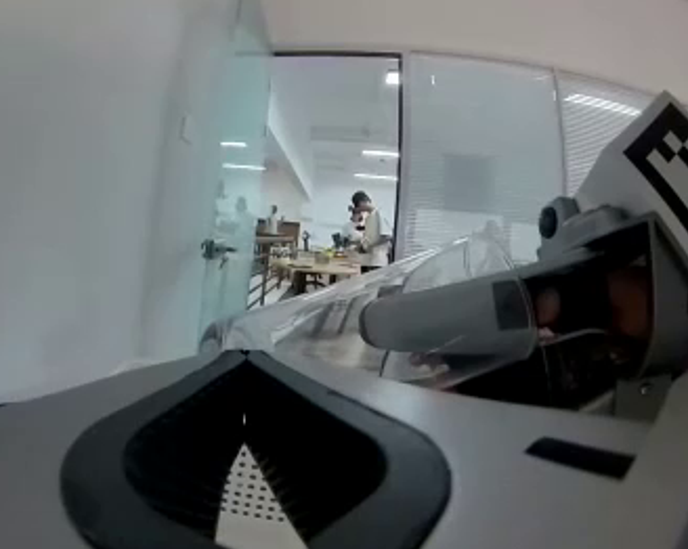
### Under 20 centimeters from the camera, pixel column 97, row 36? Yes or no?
no

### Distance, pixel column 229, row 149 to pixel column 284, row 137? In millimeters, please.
About 1783 millimeters apart.

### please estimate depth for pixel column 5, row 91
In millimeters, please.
Estimated at 270 millimeters.

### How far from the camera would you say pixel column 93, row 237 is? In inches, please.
The camera is 23.9 inches from pixel column 93, row 237.

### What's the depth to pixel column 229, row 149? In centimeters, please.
I'd say 126.9 centimeters.

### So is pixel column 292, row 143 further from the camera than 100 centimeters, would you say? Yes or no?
yes

